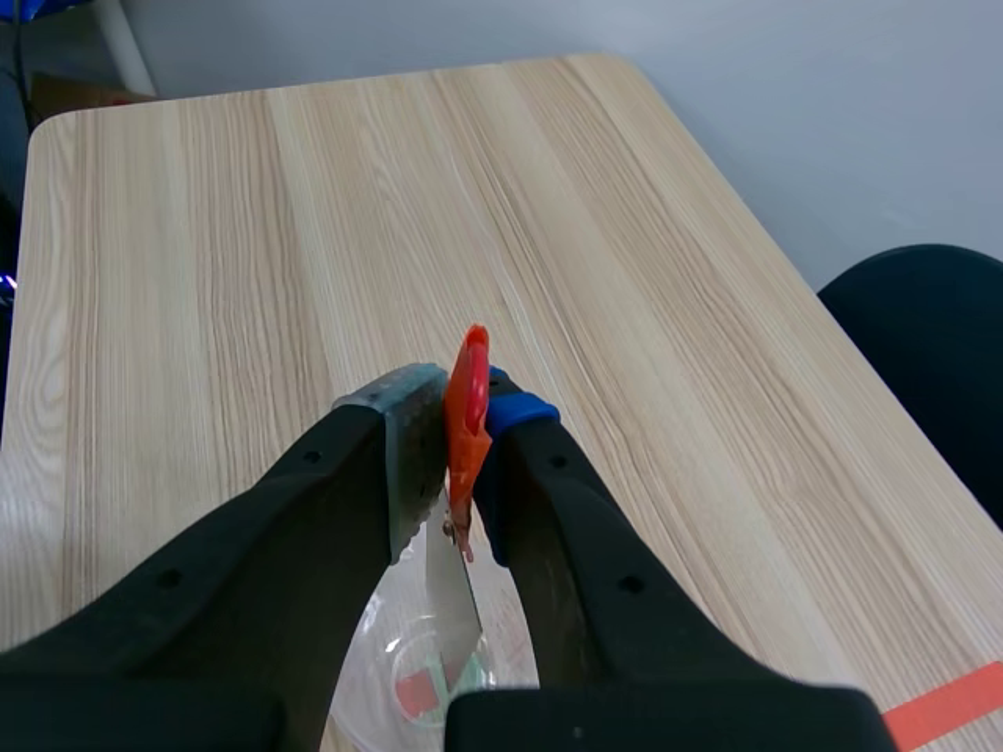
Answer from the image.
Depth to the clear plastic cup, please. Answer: 31.9 centimetres.
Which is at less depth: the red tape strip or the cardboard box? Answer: The red tape strip.
